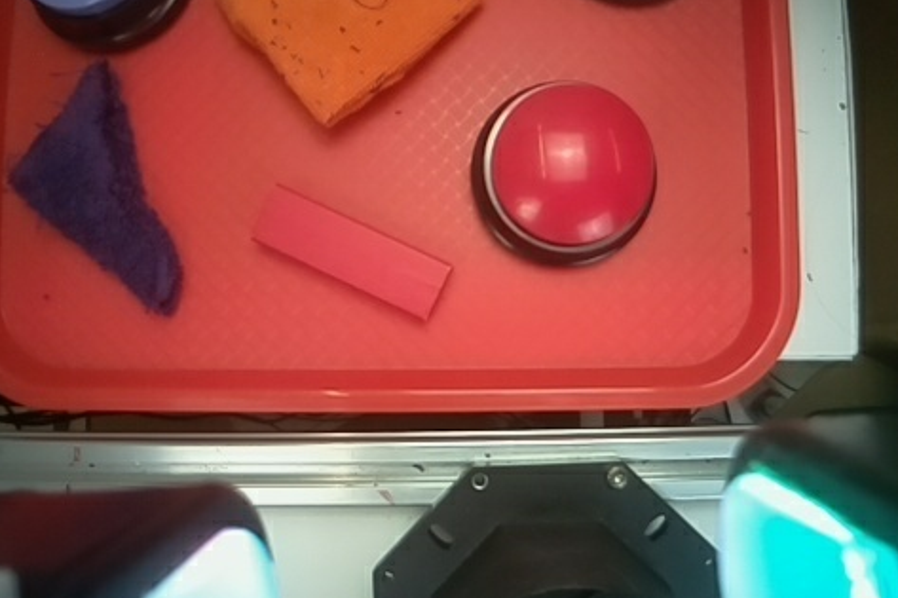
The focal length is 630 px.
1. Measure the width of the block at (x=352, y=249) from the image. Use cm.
approx. 2.6 cm
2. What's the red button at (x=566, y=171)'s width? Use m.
approx. 0.074 m
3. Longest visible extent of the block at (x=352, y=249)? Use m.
approx. 0.086 m
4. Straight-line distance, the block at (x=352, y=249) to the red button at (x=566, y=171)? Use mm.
approx. 98 mm
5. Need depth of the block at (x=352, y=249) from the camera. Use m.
approx. 0.272 m
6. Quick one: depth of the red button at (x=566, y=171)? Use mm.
approx. 259 mm
